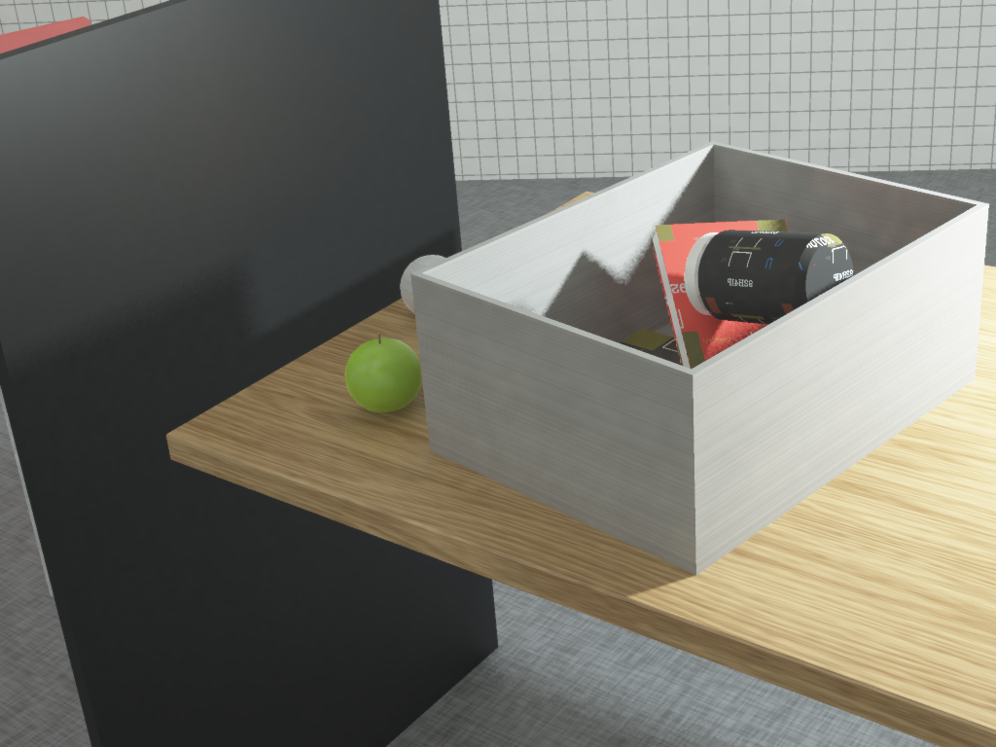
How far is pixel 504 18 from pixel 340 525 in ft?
7.790

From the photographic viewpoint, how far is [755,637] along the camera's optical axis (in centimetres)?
107.2

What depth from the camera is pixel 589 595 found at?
1147 mm

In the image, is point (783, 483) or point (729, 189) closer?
point (783, 483)

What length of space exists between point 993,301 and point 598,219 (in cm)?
42.7

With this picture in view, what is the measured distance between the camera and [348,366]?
1391 mm

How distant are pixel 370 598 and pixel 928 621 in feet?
3.691

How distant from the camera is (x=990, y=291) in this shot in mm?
1545

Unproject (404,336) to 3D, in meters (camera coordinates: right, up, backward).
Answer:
(-0.096, 0.038, -1.554)

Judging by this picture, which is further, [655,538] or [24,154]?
[24,154]

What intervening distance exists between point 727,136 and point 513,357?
3.049 metres

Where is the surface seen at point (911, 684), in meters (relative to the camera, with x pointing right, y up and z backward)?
(0.276, -0.208, -1.015)

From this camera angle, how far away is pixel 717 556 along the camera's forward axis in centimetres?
115.8

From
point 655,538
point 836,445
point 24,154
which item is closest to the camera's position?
point 655,538

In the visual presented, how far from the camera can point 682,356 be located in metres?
1.335

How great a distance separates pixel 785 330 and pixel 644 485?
0.157 metres

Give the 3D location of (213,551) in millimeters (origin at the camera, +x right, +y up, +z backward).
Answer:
(-339, -213, -1812)

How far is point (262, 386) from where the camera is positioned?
1.477 metres

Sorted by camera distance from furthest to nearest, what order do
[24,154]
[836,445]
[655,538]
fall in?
1. [24,154]
2. [836,445]
3. [655,538]

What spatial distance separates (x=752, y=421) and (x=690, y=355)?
187 mm

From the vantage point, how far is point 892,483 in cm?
123.7

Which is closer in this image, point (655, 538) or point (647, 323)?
point (655, 538)

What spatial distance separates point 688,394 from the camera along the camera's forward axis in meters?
1.077
